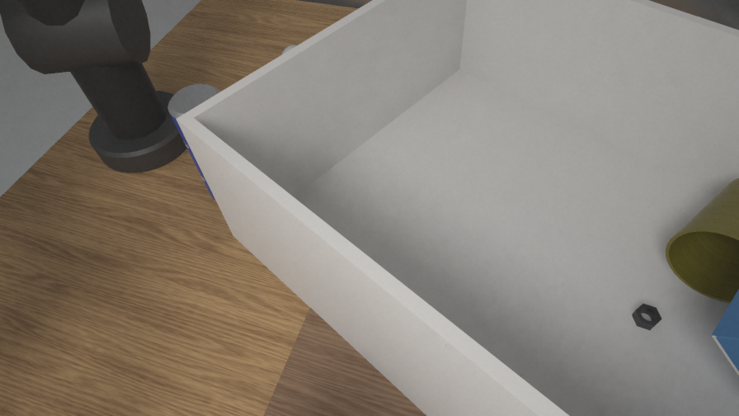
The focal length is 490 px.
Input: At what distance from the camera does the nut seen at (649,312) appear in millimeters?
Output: I'd estimate 447 mm.
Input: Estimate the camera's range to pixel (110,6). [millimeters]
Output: Depth: 469 mm.
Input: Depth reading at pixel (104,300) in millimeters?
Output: I'd estimate 497 mm.
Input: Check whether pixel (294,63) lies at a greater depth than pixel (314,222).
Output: Yes
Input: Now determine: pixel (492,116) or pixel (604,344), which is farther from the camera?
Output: Pixel (492,116) is the farther one.
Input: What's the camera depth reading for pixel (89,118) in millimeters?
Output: I'd say 677 mm.
